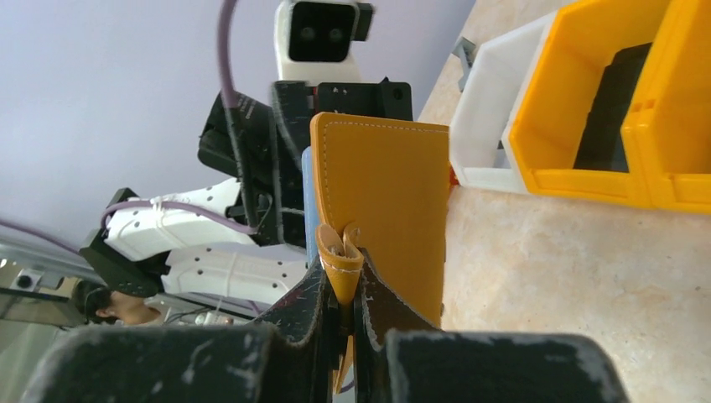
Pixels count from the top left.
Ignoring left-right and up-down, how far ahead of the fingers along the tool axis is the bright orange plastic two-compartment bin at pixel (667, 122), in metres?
about 0.115 m

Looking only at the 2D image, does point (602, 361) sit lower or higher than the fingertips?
lower

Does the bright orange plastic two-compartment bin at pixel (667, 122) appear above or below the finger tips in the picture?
above

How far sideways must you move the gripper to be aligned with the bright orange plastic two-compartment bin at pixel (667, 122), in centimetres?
21.3 cm to the right

